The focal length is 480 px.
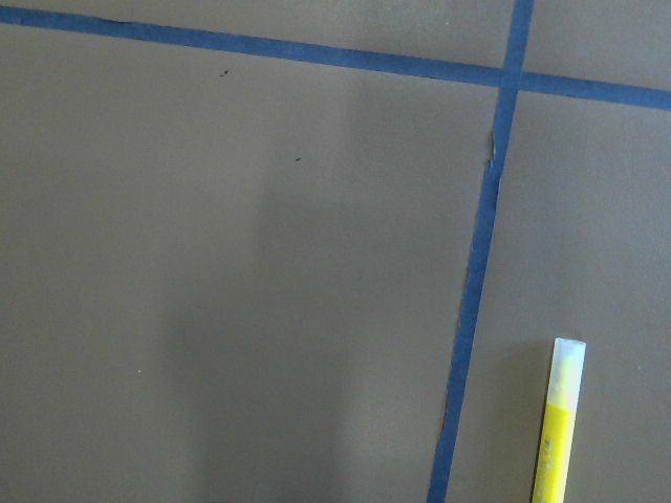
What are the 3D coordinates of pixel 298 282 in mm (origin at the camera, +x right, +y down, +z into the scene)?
(-22, 19, 282)

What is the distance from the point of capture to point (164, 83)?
0.284m

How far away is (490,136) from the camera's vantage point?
0.270 metres

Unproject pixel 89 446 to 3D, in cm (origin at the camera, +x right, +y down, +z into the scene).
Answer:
(-15.2, 12.1, 29.7)

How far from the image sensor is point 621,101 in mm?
264

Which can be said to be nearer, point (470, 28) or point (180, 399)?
point (470, 28)

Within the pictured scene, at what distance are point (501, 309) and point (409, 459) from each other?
0.102 m

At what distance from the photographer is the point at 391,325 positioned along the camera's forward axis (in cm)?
27.9

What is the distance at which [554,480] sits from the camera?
0.267 metres

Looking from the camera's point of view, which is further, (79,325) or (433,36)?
(79,325)

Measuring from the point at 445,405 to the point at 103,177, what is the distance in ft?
0.791

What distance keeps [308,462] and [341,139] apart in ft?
0.623

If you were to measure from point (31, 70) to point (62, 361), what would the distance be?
0.579 ft

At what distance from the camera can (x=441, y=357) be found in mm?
278

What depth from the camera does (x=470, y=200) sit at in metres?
0.273

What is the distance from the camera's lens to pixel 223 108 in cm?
28.1

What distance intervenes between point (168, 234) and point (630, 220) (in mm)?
262

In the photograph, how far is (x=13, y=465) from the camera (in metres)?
0.301

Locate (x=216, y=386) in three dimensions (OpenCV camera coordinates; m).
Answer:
(-0.072, 0.081, 0.289)

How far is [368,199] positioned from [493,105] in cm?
8.6
